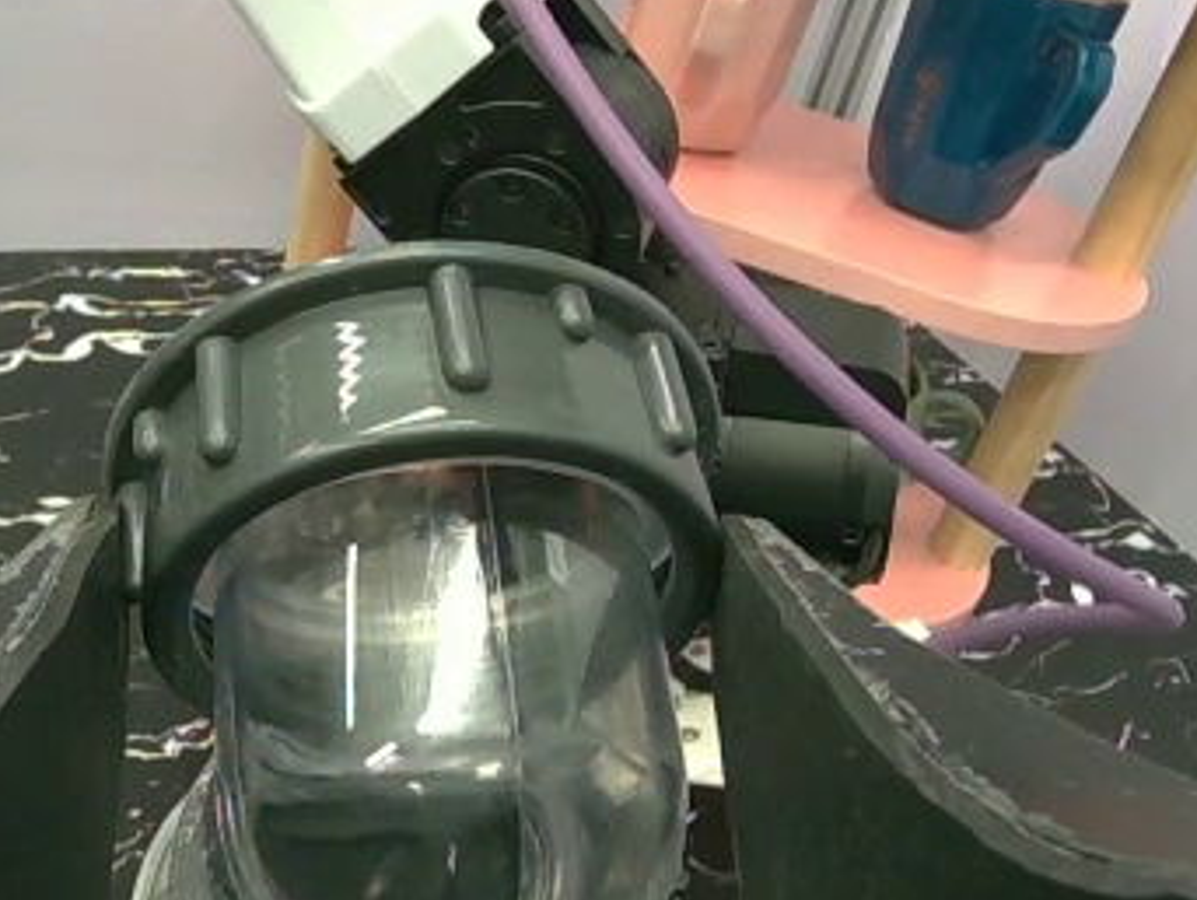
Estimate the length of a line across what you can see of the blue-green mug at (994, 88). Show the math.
Real span ≈ 8.6 cm
Edges: (897, 56), (1089, 120)
Apparent span = √((1089 - 897)² + (120 - 56)²) = 202 px
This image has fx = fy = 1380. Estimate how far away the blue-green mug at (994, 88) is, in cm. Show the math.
Distance from the camera = focal length × real span / apparent span = 1380 × 8.6 / 202 = 58.8 cm
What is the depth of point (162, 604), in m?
0.129
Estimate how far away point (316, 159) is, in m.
0.682
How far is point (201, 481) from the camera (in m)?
0.127
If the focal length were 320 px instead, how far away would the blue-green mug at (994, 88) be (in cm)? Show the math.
Distance from the camera = focal length × real span / apparent span = 320 × 8.6 / 202 = 13.6 cm
